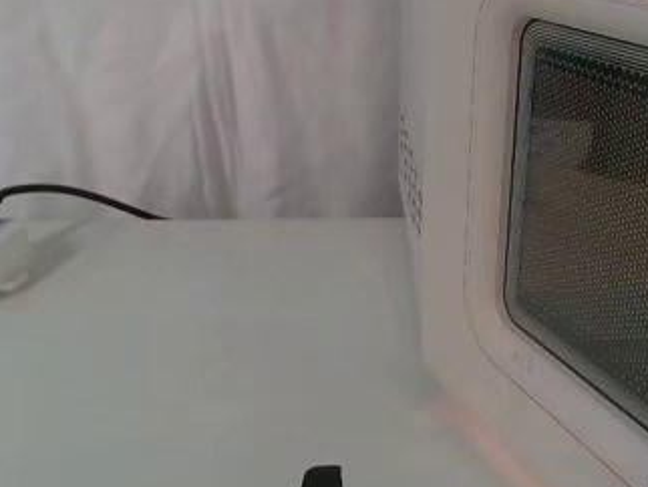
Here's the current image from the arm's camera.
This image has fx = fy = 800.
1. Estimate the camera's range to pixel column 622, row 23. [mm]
The depth is 225 millimetres.
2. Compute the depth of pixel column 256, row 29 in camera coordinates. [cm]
Pixel column 256, row 29 sits about 65.3 centimetres away.
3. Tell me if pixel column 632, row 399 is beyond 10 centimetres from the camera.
yes
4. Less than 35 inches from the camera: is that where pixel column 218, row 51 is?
yes
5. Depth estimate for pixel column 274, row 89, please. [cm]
I'd say 67.2 centimetres.
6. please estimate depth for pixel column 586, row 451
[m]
Close to 0.278 metres.
